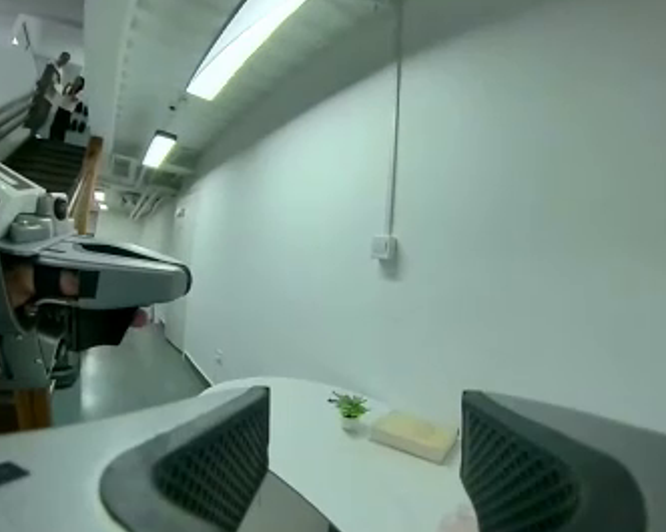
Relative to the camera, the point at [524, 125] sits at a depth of 0.75 m.
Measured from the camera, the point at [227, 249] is 2.43 m away.
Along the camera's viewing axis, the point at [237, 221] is 2.31 m out.
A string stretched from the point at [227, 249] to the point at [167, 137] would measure 1.18 m.
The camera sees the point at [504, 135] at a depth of 0.80 m.
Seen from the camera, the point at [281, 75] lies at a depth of 1.95 m.
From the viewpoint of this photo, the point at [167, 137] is 2.39 m away.
